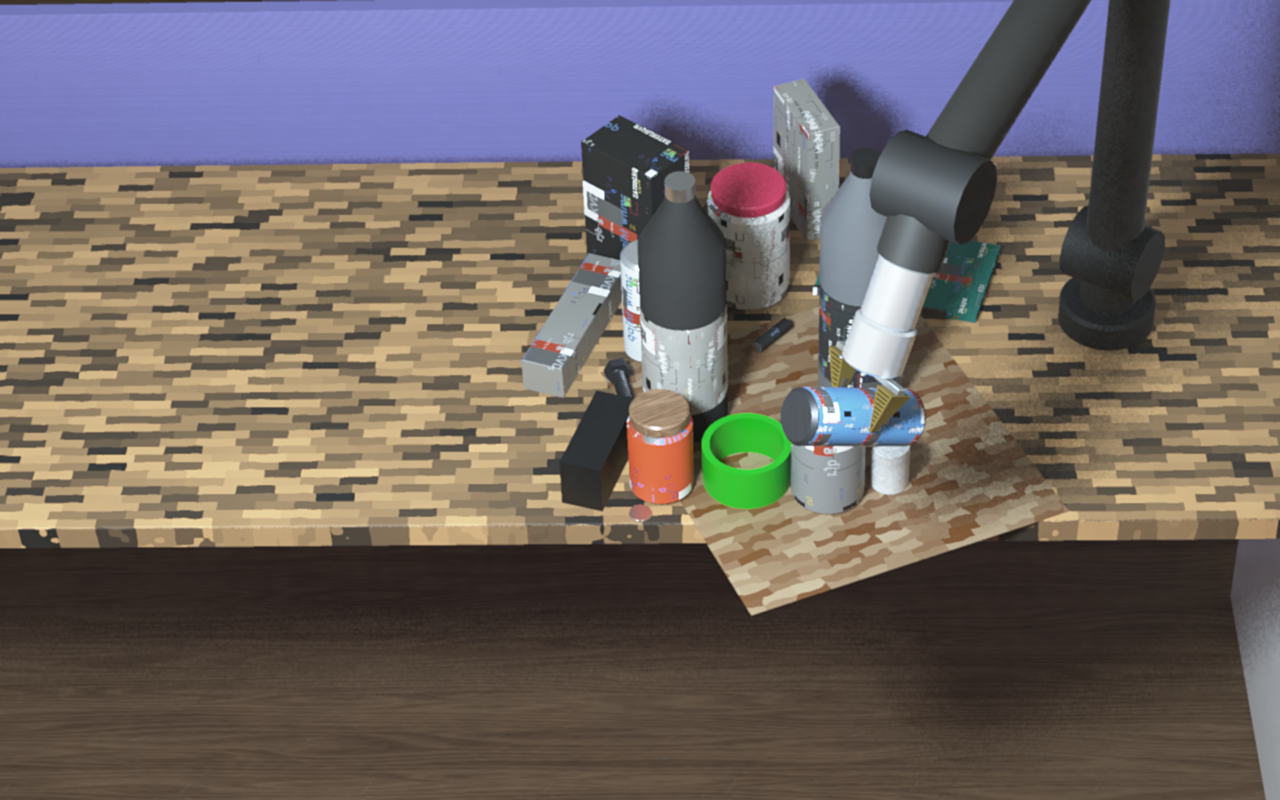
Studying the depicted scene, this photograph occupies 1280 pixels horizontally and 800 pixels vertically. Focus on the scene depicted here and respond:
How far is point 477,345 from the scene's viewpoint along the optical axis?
10.713 ft

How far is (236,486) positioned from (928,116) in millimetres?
990

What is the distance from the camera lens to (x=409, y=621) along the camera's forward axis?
3989 mm

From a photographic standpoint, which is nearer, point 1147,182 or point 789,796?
point 1147,182

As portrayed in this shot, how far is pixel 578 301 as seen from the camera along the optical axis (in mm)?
3251

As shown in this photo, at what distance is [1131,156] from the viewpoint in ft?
10.10

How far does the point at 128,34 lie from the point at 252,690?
0.89 m

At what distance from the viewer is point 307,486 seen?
10.205 feet

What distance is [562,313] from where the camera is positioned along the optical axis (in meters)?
3.24

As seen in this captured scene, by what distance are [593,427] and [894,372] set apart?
1.526ft

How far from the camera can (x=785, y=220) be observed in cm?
323.3

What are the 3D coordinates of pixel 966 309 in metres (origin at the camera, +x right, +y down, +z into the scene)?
(0.352, -0.098, 3.270)

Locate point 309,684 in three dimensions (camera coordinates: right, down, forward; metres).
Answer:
(-0.426, 0.367, 3.911)

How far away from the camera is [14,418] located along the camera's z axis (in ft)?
10.50

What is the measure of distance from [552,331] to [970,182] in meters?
0.72

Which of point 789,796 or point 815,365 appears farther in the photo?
point 789,796

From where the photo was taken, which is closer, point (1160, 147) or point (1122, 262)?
point (1122, 262)
